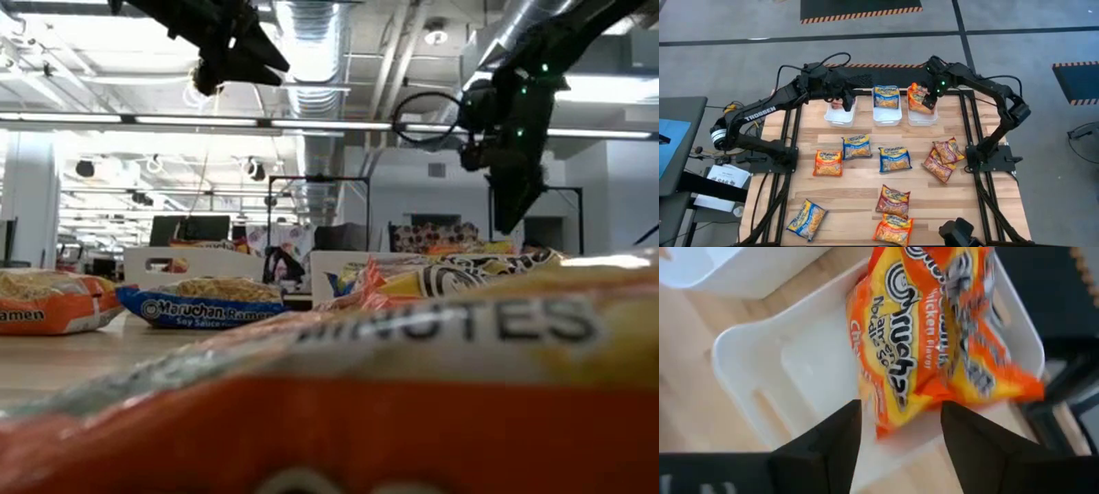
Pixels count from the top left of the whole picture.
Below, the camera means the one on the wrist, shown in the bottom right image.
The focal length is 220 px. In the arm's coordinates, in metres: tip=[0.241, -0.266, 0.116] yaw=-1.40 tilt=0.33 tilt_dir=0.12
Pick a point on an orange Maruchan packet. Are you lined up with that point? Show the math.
Orange Maruchan packet: pixel (934, 343)
Spot straight below the gripper: (900, 404)
Error right in the picture ≈ 0.017 m
Error up in the picture ≈ 0.034 m
Picture right, in the arm's axes = (cos(yaw), sin(yaw)) = (cos(-1.40), sin(-1.40)) = (0.170, -0.985)
Picture up, in the arm's axes = (-sin(yaw), cos(yaw)) = (0.985, 0.170)
Move = error right × picture right + error up × picture up = 0.017 × (0.170, -0.985) + 0.034 × (0.985, 0.170) = (0.036, -0.011) m
New position = tip + move = (0.241, -0.266) + (0.036, -0.011) = (0.277, -0.277) m
Length of the move = √(0.036² + (-0.011)²) = 0.038 m
Lined up (within 0.02 m)? 0.038 ≥ 0.02, so no
